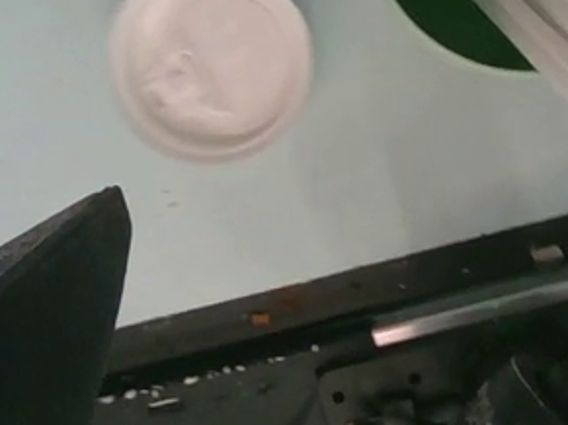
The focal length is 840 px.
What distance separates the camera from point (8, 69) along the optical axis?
433 millimetres

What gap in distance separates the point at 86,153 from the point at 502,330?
0.23 m

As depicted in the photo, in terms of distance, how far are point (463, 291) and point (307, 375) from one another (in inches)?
3.60

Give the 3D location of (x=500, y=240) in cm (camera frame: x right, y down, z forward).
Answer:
(11.1, 1.4, 42.4)

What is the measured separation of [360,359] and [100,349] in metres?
0.31

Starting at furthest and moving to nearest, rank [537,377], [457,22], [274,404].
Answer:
1. [274,404]
2. [537,377]
3. [457,22]

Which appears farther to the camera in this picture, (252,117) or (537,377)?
(252,117)

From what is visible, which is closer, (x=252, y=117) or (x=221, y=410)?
(x=252, y=117)

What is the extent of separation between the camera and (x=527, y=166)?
1.349 feet

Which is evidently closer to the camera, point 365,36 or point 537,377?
point 537,377

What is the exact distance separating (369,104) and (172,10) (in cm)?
10.5

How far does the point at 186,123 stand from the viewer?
39.4cm

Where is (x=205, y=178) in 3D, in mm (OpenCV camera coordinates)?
(-38, -18, 433)

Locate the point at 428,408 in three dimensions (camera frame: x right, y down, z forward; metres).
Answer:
(0.075, 0.100, 0.440)

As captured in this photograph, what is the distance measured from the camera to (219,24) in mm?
386

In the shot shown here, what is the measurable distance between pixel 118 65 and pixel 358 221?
14.0 centimetres

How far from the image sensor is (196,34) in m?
0.39

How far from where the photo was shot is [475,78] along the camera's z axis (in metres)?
0.41

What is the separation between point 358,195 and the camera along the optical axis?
425mm

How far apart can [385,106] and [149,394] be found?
7.67 inches

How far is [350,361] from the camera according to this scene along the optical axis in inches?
17.36

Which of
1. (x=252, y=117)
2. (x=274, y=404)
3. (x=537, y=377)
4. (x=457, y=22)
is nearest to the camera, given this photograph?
(x=457, y=22)

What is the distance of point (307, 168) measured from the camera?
1.395 ft
